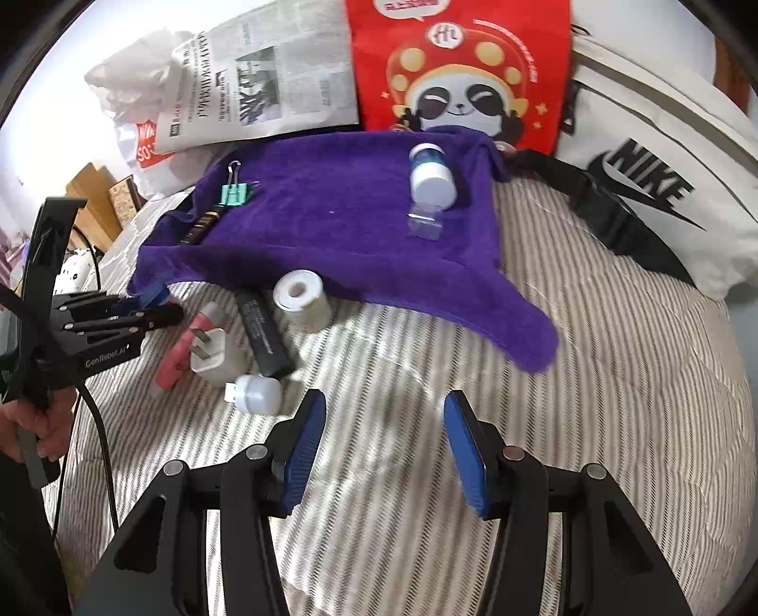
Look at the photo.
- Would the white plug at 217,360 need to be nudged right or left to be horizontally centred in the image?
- right
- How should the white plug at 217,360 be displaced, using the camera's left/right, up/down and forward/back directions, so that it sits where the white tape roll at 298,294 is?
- 46 mm to the right, 40 mm up, 23 mm forward
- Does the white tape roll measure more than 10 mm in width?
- yes
